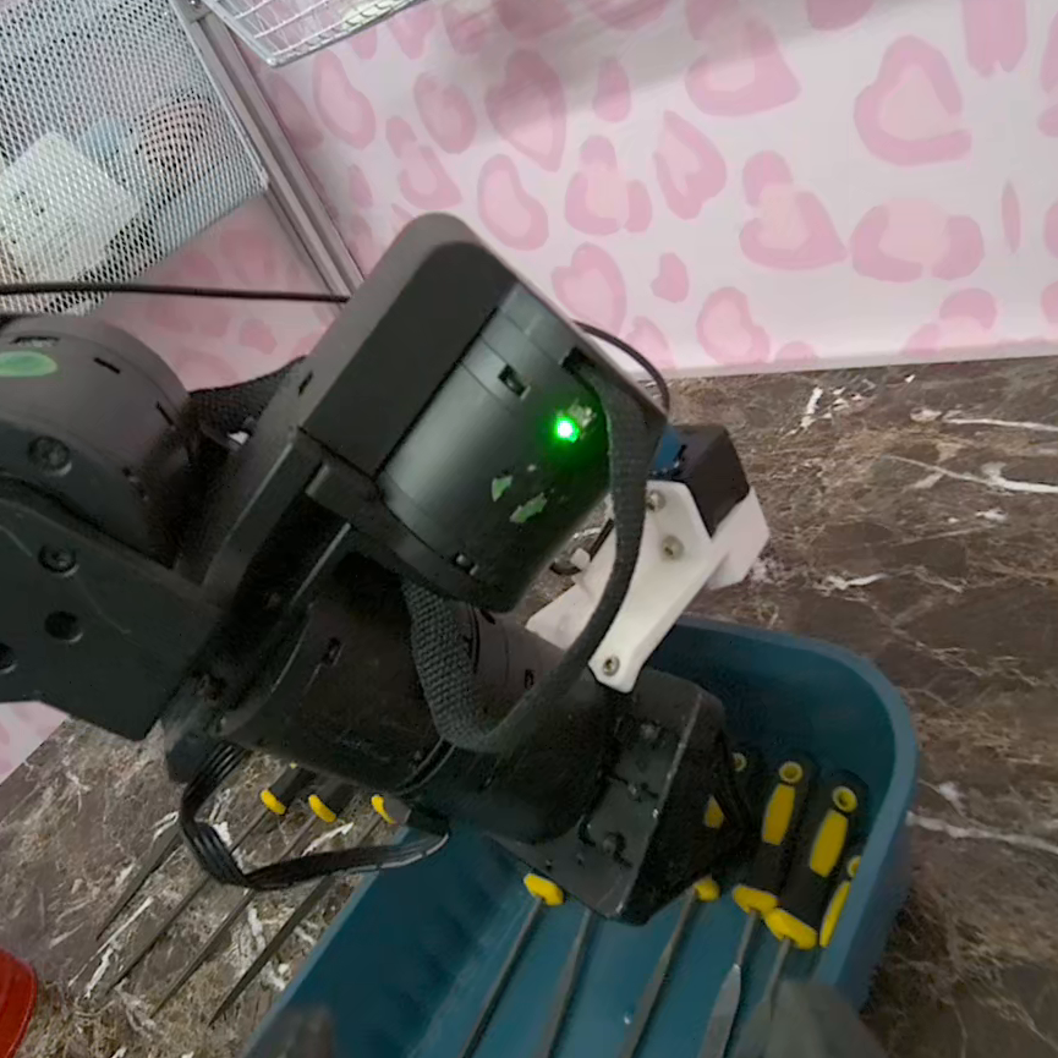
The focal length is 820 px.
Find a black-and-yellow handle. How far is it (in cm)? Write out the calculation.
Location: (800, 915)
Endpoints: (789, 945), (842, 774)
Size in pixels = √((842 − 789)² + (945 − 774)²) = 179 px
True size ≈ 6.1 cm
Depth = focal length × true size ÷ size in pixels = 820 × 6.1 ÷ 179 = 27.9 cm
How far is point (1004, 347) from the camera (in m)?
0.49
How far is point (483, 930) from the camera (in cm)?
33.6
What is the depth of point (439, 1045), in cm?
31.6
